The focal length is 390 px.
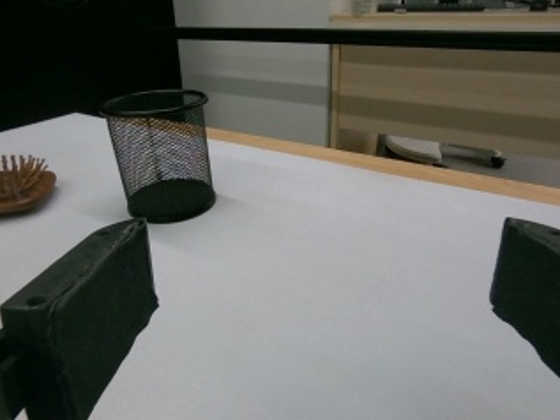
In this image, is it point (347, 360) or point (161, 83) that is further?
point (161, 83)

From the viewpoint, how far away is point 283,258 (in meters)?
0.284

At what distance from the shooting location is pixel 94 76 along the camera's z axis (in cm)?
152.2

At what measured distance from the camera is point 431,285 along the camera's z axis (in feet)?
0.823

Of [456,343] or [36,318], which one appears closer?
[36,318]

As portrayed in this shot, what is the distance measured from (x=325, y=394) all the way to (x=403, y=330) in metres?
0.062

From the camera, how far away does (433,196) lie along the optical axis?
1.192 ft

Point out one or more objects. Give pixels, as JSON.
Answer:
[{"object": "mesh cup", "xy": [161, 157]}]

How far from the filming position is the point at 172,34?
1.389m

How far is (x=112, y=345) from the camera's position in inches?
2.90

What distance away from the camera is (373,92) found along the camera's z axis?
4.692 ft

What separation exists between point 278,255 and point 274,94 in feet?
4.655

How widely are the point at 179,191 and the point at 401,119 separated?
126.5 centimetres

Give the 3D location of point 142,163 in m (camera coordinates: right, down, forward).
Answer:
(-0.112, -0.038, 0.314)

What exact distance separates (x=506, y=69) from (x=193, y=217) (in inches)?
48.24

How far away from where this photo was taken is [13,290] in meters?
0.262

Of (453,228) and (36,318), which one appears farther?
(453,228)

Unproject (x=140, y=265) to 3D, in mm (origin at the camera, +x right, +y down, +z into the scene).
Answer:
(-31, 12, 85)
